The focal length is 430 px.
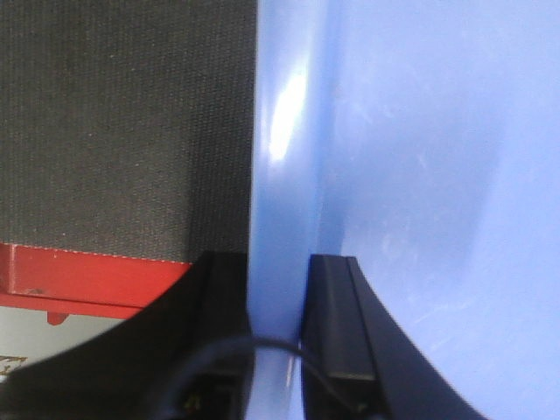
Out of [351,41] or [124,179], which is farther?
[124,179]

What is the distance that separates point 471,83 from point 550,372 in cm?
11.6

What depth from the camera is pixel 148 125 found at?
0.604 ft

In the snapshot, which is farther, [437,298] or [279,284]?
[437,298]

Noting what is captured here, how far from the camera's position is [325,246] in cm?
15.0

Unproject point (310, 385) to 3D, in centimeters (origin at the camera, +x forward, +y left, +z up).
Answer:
(8.0, -0.7, -3.6)

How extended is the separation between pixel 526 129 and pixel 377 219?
0.186ft

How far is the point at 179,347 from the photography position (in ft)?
0.23

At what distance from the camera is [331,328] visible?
3.16 inches

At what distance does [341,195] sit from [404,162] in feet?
0.08

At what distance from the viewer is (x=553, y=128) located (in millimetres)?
144

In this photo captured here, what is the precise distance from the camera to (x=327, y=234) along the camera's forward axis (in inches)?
5.86

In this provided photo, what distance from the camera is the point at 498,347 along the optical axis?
171 millimetres

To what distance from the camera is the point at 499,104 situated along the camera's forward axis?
141mm

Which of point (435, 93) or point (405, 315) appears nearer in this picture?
point (435, 93)

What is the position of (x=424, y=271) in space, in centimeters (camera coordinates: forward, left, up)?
(15.9, -5.7, -3.0)

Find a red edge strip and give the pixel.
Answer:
(87, 276)

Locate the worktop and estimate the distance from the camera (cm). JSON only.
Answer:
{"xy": [122, 122], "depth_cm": 18.5}

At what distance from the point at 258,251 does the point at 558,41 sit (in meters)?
0.12
